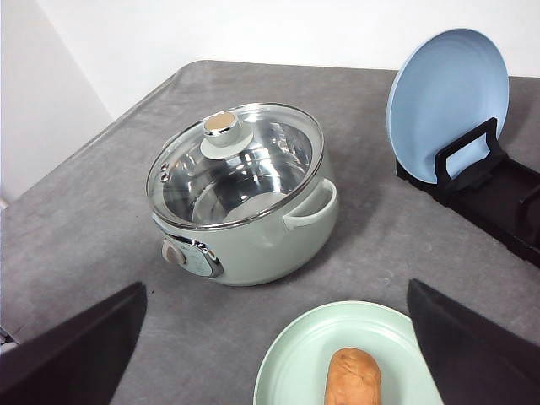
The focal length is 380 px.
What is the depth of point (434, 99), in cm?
51.7
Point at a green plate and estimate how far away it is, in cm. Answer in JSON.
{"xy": [293, 370], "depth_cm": 41.7}
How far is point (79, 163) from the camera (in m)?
0.860
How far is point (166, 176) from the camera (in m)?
0.523
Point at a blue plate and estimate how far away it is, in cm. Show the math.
Position in the image: (450, 84)
Endpoints: (390, 141), (502, 60)
Apparent span = √((502 − 390)² + (141 − 60)²) = 138 px
Actual span ≈ 19.2 cm
Distance from the camera = focal length × actual span / apparent span = 380 × 19.2 / 138 = 52.9 cm
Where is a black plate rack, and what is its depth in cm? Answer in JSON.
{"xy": [495, 193], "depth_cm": 51.2}
